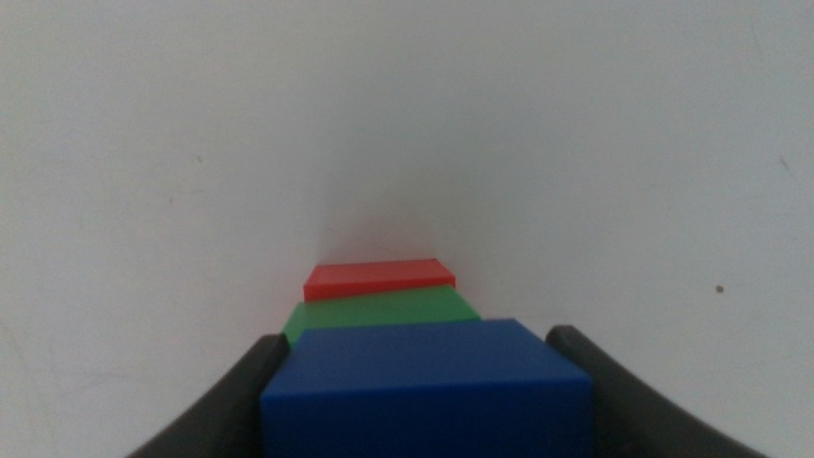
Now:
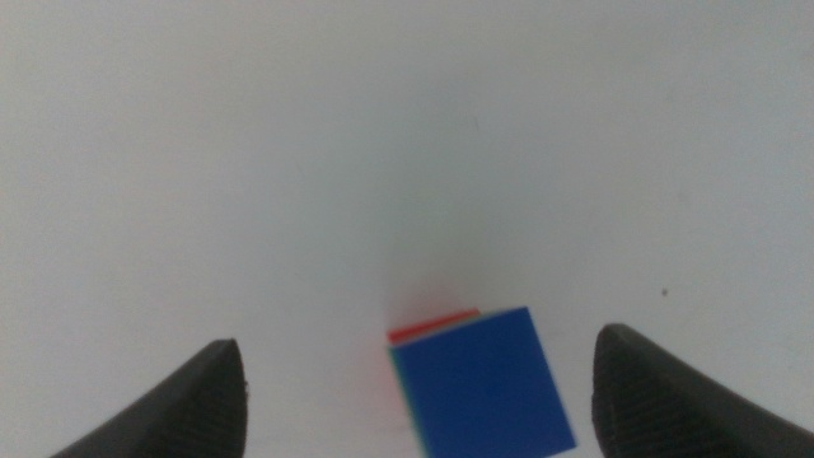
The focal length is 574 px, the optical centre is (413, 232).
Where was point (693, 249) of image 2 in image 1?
[764, 225]
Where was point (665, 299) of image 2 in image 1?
[705, 285]
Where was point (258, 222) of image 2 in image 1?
[143, 45]
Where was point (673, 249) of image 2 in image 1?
[737, 219]
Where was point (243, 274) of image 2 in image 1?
[108, 121]
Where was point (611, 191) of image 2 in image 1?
[677, 116]
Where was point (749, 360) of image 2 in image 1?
[787, 387]
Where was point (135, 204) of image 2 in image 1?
out of view
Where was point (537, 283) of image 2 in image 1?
[536, 226]
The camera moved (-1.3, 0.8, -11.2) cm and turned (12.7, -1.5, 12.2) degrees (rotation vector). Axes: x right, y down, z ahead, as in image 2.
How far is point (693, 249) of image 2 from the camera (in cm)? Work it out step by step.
In image 1: (764, 225)
Lens distortion: small
Corrected for the turn = (764, 225) rotated by (-12.7, 1.5, -12.2) degrees = (792, 275)
Parallax in x = 792 - 693 = 99 px
Pixels from centre = 792 - 413 = 379 px
Depth = (focal length · move right - pixels from centre · move ahead) / parallax = (574 · (-1.3) - 379 · (-11.2)) / 99 = (-746.2 - (-4244.8)) / 99 = 3498.6 / 99 = 35.3 cm
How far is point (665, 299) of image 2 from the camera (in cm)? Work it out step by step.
In image 1: (705, 285)
Lens distortion: small
Corrected for the turn = (705, 285) rotated by (-12.7, 1.5, -12.2) degrees = (753, 350)
Parallax in x = 753 - 665 = 88 px
Pixels from centre = 753 - 413 = 340 px
Depth = (focal length · move right - pixels from centre · move ahead) / parallax = (574 · (-1.3) - 340 · (-11.2)) / 88 = (-746.2 - (-3808)) / 88 = 3061.8 / 88 = 34.8 cm
